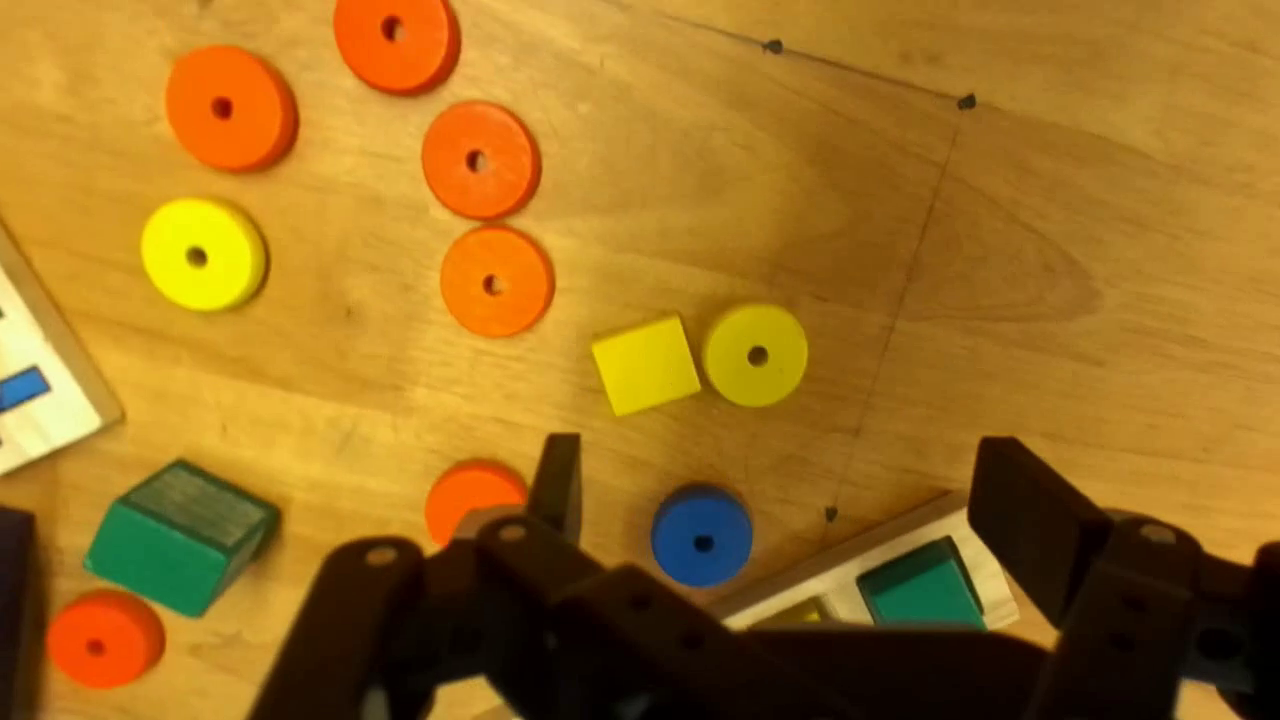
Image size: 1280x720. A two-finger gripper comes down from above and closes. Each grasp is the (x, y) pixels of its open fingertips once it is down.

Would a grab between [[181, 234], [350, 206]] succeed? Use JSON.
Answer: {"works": false, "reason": "misses"}

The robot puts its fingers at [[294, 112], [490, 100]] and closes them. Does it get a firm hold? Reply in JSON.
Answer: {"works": false, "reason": "finger_hits_object"}

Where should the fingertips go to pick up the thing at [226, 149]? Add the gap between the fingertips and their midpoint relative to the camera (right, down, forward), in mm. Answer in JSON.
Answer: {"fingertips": [[138, 117], [337, 109]], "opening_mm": 63, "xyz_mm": [-130, -80, 235]}

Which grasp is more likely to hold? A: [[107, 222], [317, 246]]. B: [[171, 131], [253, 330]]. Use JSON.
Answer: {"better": "A", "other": "blocked"}

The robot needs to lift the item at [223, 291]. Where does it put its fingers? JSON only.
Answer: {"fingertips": [[91, 269], [335, 235]]}

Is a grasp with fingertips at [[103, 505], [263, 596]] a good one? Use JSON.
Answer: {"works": true}

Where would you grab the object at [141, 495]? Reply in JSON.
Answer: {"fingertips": [[109, 481], [282, 577]]}

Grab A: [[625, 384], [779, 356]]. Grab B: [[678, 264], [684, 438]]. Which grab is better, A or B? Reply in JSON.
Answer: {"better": "B", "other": "too_narrow"}

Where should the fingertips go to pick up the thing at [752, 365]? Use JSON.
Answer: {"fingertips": [[573, 363], [822, 351]]}

